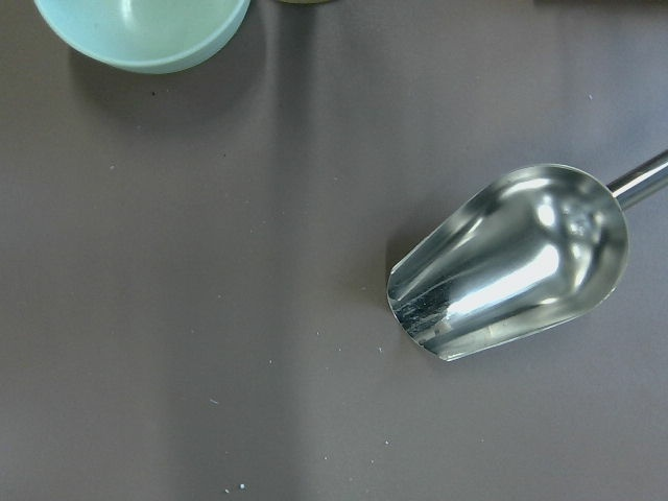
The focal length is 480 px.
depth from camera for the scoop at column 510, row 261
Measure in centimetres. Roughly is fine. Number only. 30
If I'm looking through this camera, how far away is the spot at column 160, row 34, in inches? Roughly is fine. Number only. 13
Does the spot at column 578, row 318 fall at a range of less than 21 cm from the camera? no
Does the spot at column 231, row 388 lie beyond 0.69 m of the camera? no
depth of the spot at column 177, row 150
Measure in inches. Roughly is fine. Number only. 13
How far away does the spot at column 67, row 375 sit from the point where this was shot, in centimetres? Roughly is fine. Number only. 33
